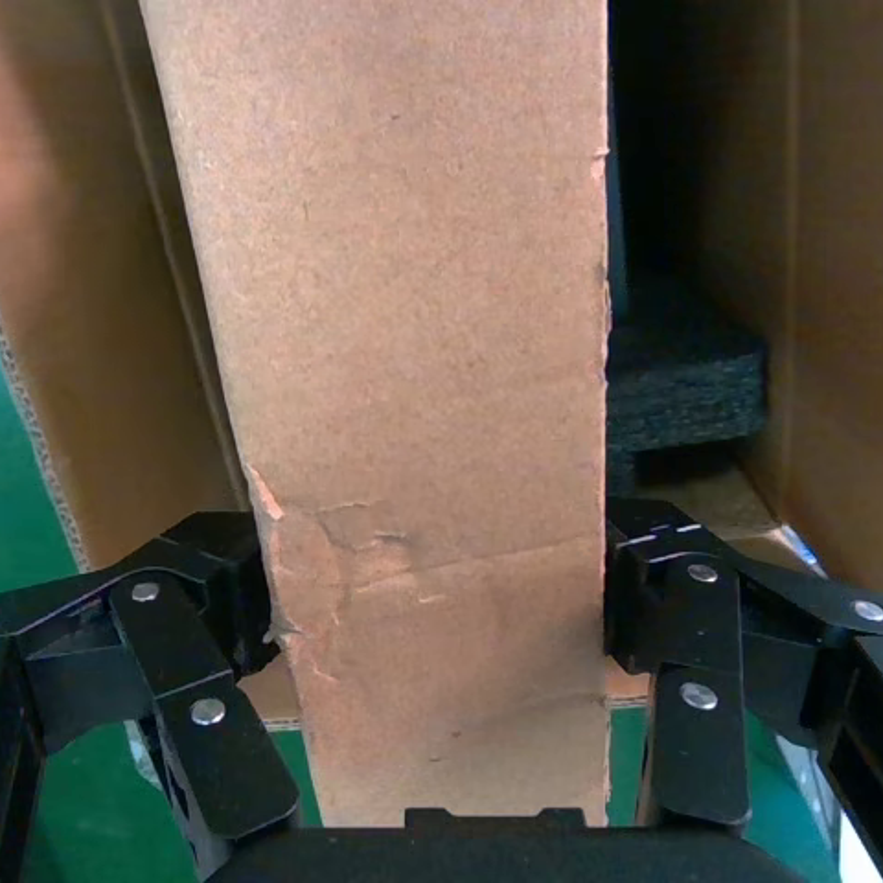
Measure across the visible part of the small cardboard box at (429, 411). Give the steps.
Actual span ≈ 5.4 cm
Opposite edges: (230, 412), (601, 411)
Apparent span = √((601 − 230)² + (412 − 411)²) = 371 px
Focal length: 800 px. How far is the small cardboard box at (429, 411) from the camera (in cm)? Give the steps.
Depth = focal length × actual span ÷ apparent span = 800 × 5.4 ÷ 371 = 11.6 cm
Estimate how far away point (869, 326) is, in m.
0.293
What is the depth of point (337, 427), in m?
0.117
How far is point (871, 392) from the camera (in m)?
0.298
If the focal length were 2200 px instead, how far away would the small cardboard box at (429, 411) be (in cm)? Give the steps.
Depth = focal length × actual span ÷ apparent span = 2200 × 5.4 ÷ 371 = 32.0 cm
